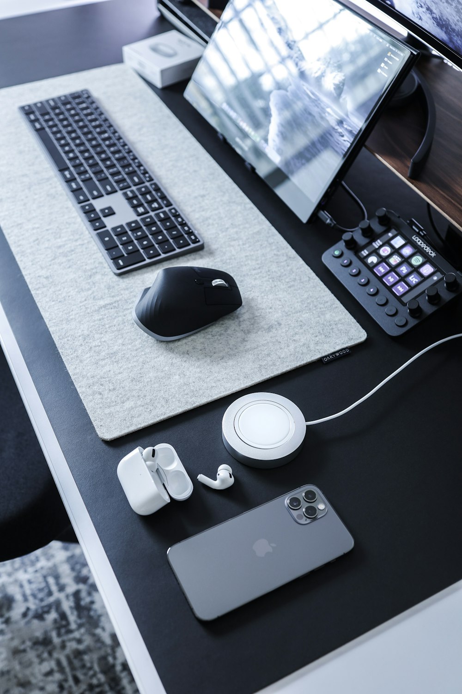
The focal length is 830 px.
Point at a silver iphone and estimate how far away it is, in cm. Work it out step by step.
Pixel: (258, 551)
Opposite edges: (181, 586), (337, 516)
Size in pixels = sqrt((337 - 181)^2 + (586 - 516)^2) = 171 px
Actual size ≈ 14.8 cm
Distance = focal length * actual size / size in pixels = 830 * 14.8 / 171 = 71.8 cm
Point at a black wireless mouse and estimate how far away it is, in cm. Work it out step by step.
Pixel: (185, 301)
Opposite edges: (134, 318), (237, 286)
Size in pixels = sqrt((237 - 134)^2 + (318 - 286)^2) = 108 px
Actual size ≈ 10.9 cm
Distance = focal length * actual size / size in pixels = 830 * 10.9 / 108 = 83.8 cm
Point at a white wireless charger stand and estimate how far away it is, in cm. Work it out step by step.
Pixel: (263, 430)
Opposite edges: (221, 427), (305, 432)
Size in pixels = sqrt((305 - 221)^2 + (432 - 427)^2) = 84 px
Actual size ≈ 7.8 cm
Distance = focal length * actual size / size in pixels = 830 * 7.8 / 84 = 77.1 cm
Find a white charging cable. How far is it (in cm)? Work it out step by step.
Pixel: (384, 381)
Opposite edges: (306, 425), (460, 332)
Size in pixels = sqrt((460 - 306)^2 + (425 - 332)^2) = 180 px
Actual size ≈ 17.5 cm
Distance = focal length * actual size / size in pixels = 830 * 17.5 / 180 = 80.7 cm
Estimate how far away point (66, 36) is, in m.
1.22
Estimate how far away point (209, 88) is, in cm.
106.3
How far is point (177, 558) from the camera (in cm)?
71.3
